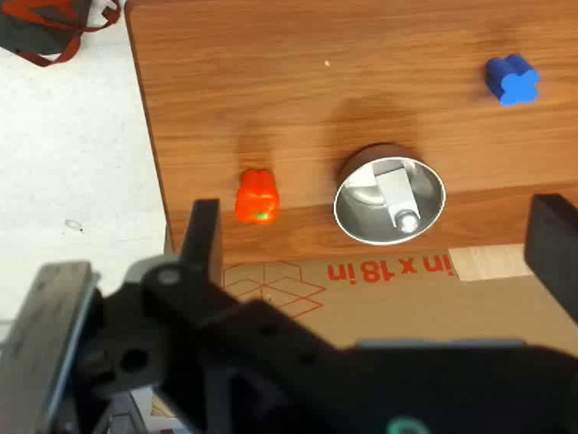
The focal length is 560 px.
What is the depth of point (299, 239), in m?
0.70
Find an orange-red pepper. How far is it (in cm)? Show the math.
Location: (256, 203)
Opposite edges: (237, 195), (278, 197)
Size in the image = √((278 − 237)² + (197 − 195)²) = 41 px
True size ≈ 4.4 cm
Depth = focal length × true size / size in the image = 560 × 4.4 / 41 = 60.1 cm
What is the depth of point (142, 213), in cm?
161.9
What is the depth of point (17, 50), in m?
1.23
